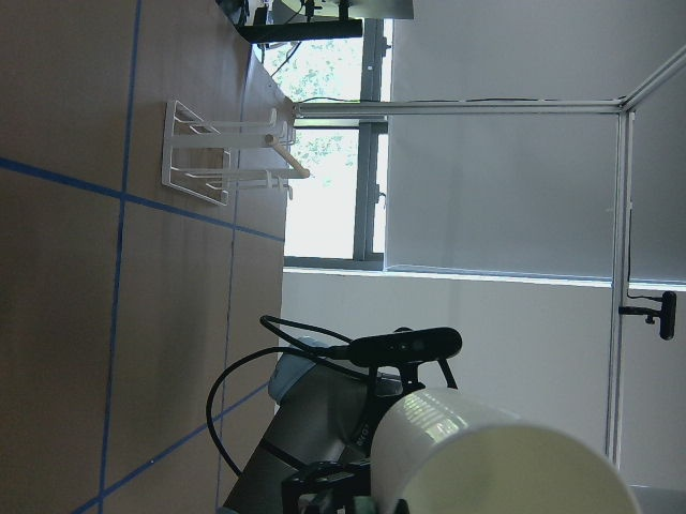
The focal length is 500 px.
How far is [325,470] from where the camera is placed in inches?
10.69

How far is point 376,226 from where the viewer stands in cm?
280.6

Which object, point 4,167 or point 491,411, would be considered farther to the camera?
point 4,167

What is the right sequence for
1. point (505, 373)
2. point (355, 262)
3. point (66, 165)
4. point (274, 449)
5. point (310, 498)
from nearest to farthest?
point (310, 498), point (274, 449), point (66, 165), point (505, 373), point (355, 262)

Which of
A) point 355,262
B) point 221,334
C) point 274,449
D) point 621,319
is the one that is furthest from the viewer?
point 355,262

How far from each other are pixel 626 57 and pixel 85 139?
268.7 cm

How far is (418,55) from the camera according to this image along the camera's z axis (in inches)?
103.67

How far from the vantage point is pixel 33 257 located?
0.514 m

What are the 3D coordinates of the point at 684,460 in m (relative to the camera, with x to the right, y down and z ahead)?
(1.599, 0.945, 2.321)

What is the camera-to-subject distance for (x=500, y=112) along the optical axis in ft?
4.457

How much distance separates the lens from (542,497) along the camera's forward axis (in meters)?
0.229

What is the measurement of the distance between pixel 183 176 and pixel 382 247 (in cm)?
203.2

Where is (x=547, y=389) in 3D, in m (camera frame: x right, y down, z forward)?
(0.975, 0.620, 2.386)

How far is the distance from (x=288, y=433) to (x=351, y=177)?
2.491m

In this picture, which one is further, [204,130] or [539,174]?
[539,174]

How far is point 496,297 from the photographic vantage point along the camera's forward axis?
7.930 feet

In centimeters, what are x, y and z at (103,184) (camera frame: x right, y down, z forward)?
(-29.9, -9.4, 62.1)

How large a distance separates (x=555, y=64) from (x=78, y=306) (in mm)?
2601

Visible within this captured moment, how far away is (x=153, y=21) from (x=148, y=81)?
8.9 centimetres

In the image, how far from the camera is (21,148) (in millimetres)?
493

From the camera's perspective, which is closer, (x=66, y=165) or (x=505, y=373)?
(x=66, y=165)

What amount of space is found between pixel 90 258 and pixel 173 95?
1.029ft

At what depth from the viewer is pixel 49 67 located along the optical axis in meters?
0.523
